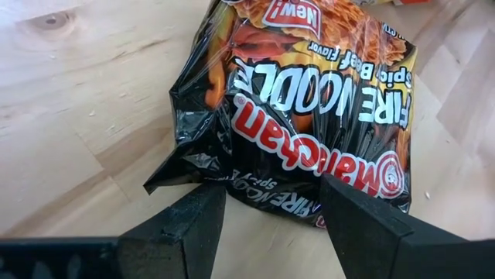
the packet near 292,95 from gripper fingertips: 41 mm
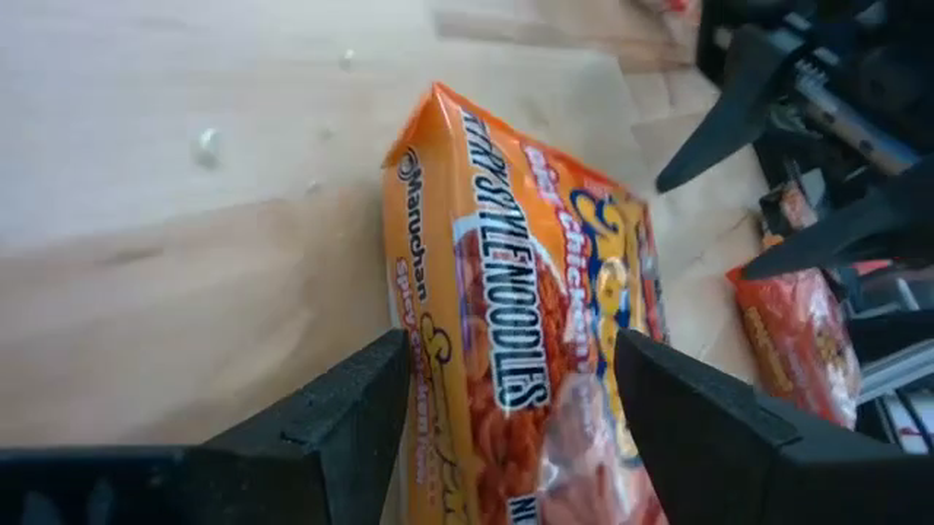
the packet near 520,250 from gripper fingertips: 24 mm
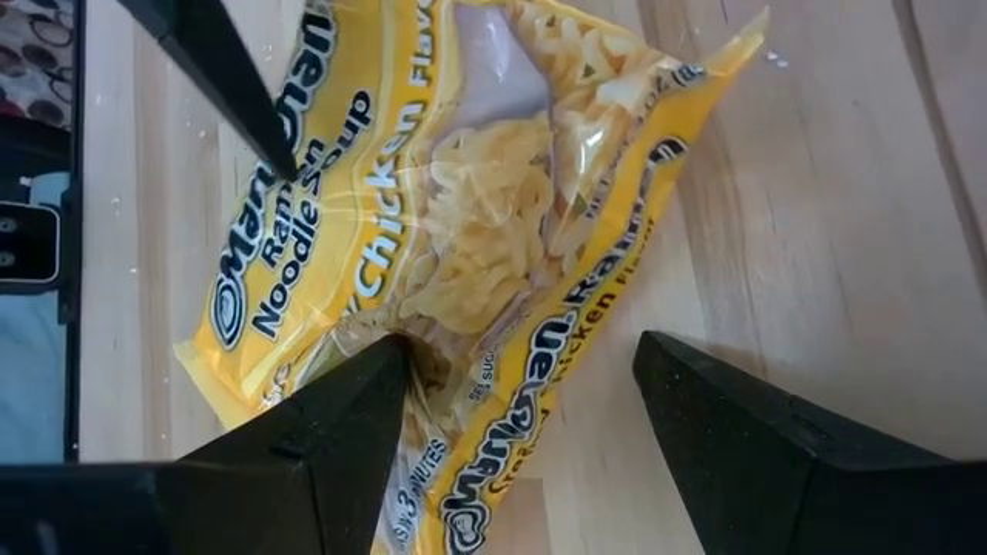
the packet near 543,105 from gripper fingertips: 53 mm
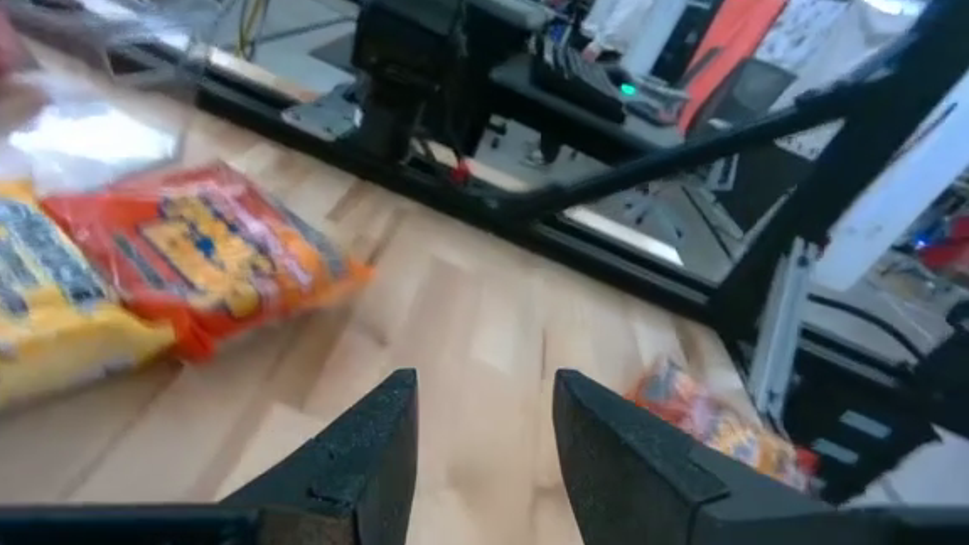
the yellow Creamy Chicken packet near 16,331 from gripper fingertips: 182 mm
